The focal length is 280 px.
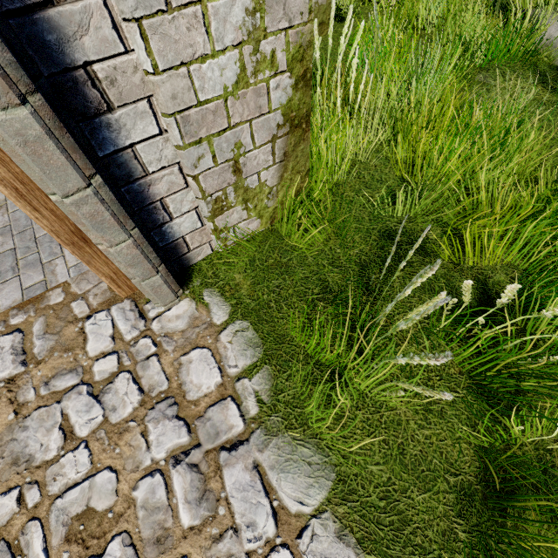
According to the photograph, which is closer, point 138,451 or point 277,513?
point 277,513

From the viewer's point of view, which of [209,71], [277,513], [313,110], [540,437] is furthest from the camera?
[313,110]

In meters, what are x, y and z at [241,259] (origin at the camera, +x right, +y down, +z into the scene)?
(-0.31, -0.16, 2.30)

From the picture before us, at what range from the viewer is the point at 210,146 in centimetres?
168

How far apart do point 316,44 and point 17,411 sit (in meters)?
3.83

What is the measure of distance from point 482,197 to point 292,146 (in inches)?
69.5

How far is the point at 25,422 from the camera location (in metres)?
1.81

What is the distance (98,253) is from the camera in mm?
1868

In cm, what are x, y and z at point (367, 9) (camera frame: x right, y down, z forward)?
(172, -524, 541)

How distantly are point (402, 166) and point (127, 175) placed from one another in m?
2.58

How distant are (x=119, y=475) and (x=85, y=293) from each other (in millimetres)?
1411

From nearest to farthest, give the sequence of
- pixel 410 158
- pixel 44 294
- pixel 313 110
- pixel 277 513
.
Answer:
pixel 277 513, pixel 44 294, pixel 410 158, pixel 313 110

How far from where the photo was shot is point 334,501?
152 centimetres

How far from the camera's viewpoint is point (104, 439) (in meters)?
1.73

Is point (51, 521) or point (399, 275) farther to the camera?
point (399, 275)

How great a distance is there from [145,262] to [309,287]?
3.89ft

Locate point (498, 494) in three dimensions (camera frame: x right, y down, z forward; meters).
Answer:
(1.15, 1.13, 1.46)

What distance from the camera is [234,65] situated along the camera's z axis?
4.75 ft

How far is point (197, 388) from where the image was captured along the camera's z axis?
185 centimetres

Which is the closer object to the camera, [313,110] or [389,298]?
[389,298]

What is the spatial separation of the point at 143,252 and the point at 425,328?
1.93 metres

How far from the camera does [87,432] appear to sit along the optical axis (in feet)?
5.77

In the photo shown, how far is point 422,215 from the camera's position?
2.53 metres
